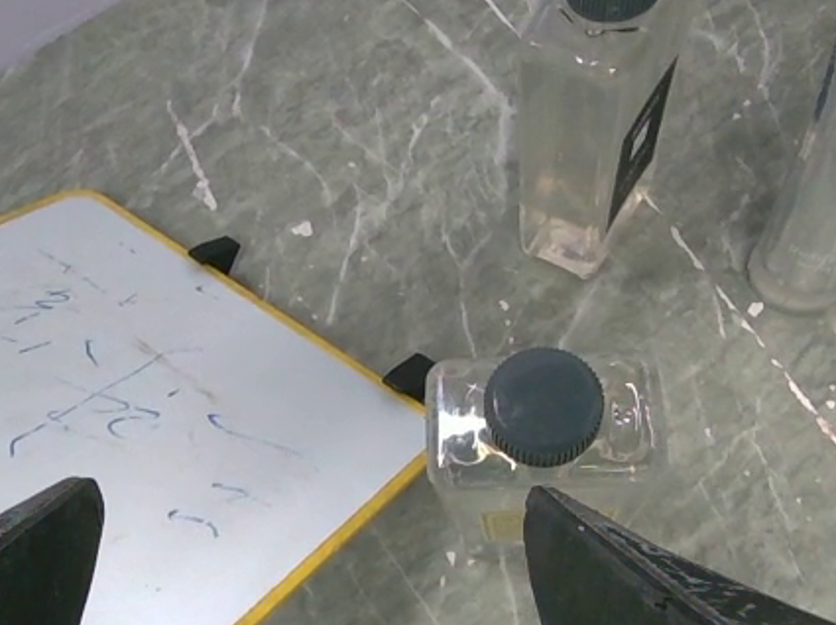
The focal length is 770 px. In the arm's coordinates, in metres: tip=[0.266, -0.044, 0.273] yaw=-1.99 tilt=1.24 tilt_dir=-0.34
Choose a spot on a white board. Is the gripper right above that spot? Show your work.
White board: pixel (50, 348)
Spot straight below the gripper: (446, 619)
Gap right in the image ≈ -0.187 m
Gap up in the image ≈ 0.129 m
Image right, in the arm's axes = (cos(yaw), sin(yaw)) = (cos(-1.99), sin(-1.99)) = (-0.407, -0.913)
Image up, in the arm's axes = (-sin(yaw), cos(yaw)) = (0.913, -0.407)
Move = gap right × image right + gap up × image up = -0.187 × (-0.407, -0.913) + 0.129 × (0.913, -0.407) = (0.194, 0.118) m
New position = tip + move = (0.266, -0.044) + (0.194, 0.118) = (0.460, 0.074) m
Distance to move = √(0.194² + 0.118²) = 0.227 m
Lined up (within 0.02 m)? 0.227 ≥ 0.02, so no
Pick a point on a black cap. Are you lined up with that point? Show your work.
Black cap: pixel (543, 397)
Spot straight below the gripper: (446, 619)
Gap right in the image ≈ 0.048 m
Gap up in the image ≈ 0.048 m
Image right, in the arm's axes = (cos(yaw), sin(yaw)) = (cos(-1.99), sin(-1.99)) = (-0.407, -0.913)
Image up, in the arm's axes = (-sin(yaw), cos(yaw)) = (0.913, -0.407)
Move = gap right × image right + gap up × image up = 0.048 × (-0.407, -0.913) + 0.048 × (0.913, -0.407) = (0.024, -0.063) m
New position = tip + move = (0.266, -0.044) + (0.024, -0.063) = (0.290, -0.107) m
Distance to move = √(0.024² + (-0.063)²) = 0.067 m
Lined up (within 0.02 m)? 0.067 ≥ 0.02, so no
